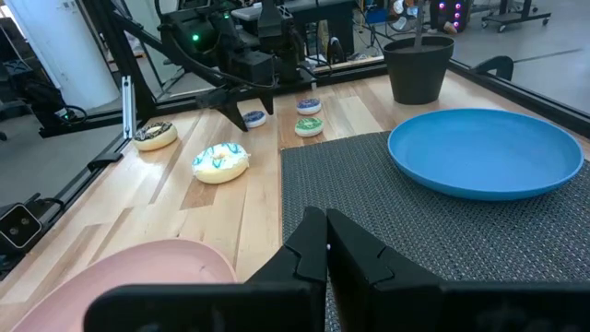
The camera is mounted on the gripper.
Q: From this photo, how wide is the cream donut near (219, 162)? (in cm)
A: about 8.1 cm
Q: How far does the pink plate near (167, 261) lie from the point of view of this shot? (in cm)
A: about 30.3 cm
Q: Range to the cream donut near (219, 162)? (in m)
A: about 0.427 m
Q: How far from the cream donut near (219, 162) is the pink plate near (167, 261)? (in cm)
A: about 16.2 cm
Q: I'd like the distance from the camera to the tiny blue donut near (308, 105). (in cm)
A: about 59.2 cm
